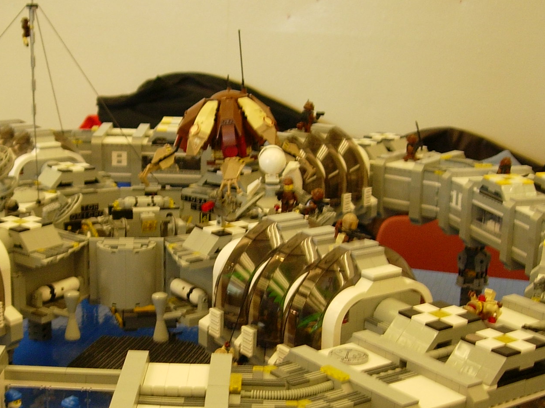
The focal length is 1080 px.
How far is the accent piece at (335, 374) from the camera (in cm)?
79.9
